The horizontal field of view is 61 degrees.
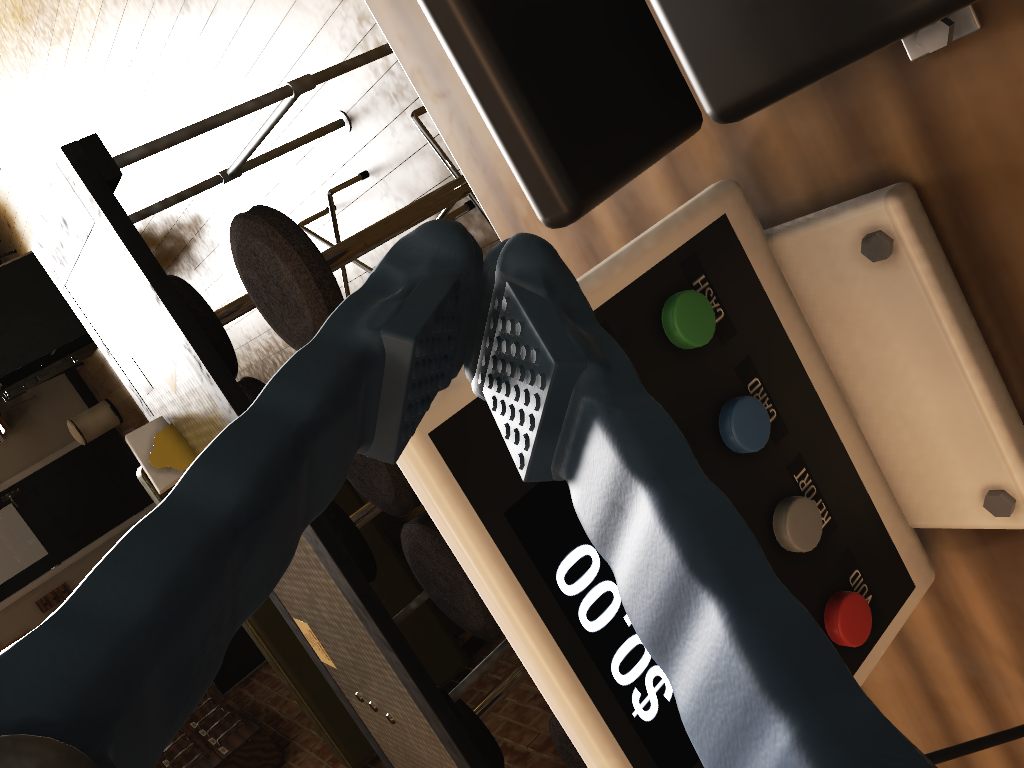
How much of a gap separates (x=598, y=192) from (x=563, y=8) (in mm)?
67

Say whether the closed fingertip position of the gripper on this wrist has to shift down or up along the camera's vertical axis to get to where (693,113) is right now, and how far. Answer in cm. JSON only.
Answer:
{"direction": "up", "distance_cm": 8.8}

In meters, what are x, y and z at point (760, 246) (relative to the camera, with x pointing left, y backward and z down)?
(-0.123, -0.432, -0.068)

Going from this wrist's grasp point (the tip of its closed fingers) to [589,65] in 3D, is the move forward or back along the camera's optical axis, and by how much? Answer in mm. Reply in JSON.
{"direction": "forward", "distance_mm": 109}

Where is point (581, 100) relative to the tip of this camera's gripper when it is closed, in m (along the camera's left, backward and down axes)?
(-0.029, -0.097, -0.071)

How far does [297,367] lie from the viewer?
0.406 ft

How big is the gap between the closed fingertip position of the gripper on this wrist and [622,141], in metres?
0.134

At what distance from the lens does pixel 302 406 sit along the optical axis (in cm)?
11.7

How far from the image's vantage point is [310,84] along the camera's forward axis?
1.936 meters

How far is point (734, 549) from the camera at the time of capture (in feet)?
0.363

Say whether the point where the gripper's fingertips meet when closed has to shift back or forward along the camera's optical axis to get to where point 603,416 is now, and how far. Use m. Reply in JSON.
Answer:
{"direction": "back", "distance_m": 0.043}

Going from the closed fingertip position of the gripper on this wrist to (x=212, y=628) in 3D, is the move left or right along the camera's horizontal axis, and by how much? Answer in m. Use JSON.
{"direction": "left", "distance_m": 0.025}

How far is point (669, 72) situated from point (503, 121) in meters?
0.114

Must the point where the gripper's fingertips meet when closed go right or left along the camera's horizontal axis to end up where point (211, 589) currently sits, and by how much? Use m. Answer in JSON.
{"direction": "left", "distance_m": 0.024}

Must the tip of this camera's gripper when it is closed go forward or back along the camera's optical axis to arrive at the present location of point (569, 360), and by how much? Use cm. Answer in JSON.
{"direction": "back", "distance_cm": 3.8}

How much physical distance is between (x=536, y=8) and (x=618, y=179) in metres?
0.058

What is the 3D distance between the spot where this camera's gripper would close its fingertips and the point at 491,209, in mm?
450

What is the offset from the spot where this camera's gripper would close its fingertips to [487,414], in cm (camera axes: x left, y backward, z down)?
(0.2, -15.9, 2.9)

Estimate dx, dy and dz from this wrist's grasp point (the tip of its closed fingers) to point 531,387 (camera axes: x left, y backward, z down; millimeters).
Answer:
(-11, 30, 18)

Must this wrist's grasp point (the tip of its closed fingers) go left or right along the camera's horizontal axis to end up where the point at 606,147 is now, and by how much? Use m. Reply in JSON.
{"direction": "right", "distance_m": 0.038}
